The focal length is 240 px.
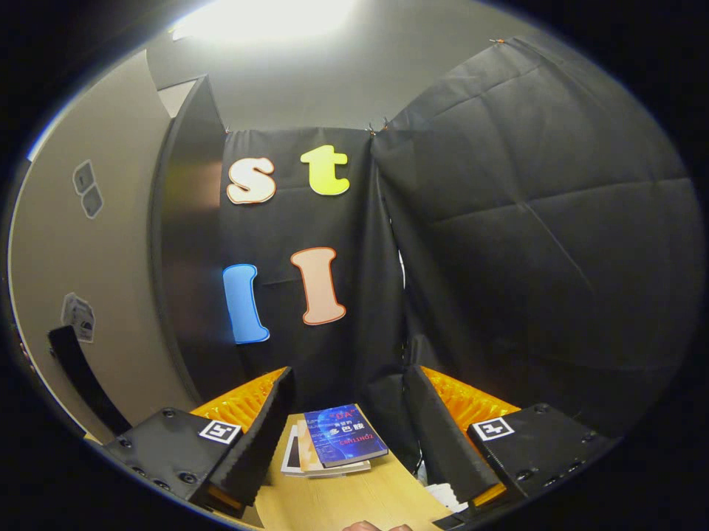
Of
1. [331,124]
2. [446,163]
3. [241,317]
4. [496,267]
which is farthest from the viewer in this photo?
[331,124]

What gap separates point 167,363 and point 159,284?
4.60 inches

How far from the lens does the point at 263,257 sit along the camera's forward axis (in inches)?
30.57

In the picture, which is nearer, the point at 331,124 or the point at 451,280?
the point at 451,280

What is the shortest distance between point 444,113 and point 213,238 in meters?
0.763

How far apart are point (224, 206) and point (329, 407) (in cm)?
96.7

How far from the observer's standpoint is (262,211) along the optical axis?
79.2 centimetres

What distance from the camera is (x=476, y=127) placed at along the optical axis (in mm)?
469

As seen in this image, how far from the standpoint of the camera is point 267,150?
2.680 feet

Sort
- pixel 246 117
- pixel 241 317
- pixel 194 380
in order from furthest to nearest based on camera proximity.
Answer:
pixel 246 117 > pixel 241 317 > pixel 194 380

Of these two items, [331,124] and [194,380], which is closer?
[194,380]

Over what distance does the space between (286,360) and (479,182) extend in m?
0.870

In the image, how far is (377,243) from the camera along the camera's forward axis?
916 mm

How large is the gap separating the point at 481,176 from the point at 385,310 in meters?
0.619

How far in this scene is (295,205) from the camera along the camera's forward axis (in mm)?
842

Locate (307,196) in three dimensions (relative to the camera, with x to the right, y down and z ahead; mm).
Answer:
(-178, -300, 863)

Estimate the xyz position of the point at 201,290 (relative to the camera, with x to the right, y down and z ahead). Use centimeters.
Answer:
(-28.0, 5.0, 37.1)

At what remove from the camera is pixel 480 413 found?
77 millimetres

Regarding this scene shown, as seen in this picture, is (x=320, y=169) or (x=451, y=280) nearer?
(x=451, y=280)

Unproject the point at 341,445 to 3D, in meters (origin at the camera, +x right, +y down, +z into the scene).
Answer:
(-0.030, 0.491, 0.417)

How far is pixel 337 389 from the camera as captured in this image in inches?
32.47

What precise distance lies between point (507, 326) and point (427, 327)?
1.124 feet

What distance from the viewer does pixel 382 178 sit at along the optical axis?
0.938 metres
